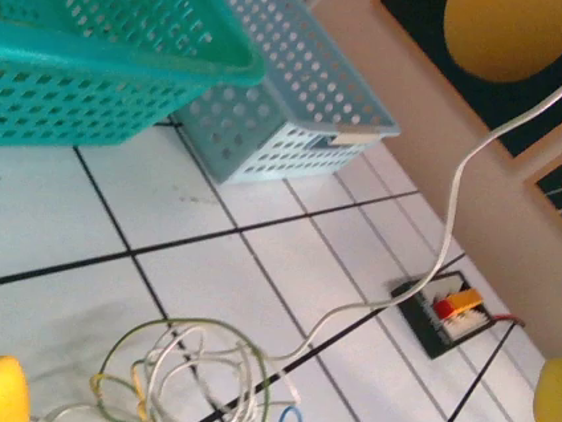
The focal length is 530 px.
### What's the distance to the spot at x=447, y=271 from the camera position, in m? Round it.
About 0.60 m.

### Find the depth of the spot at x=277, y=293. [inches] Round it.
About 14 in.

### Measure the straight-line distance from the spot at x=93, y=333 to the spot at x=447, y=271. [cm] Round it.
About 45 cm.

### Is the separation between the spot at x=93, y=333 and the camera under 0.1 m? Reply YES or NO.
NO.

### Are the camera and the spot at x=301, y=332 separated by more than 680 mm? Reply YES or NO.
NO.

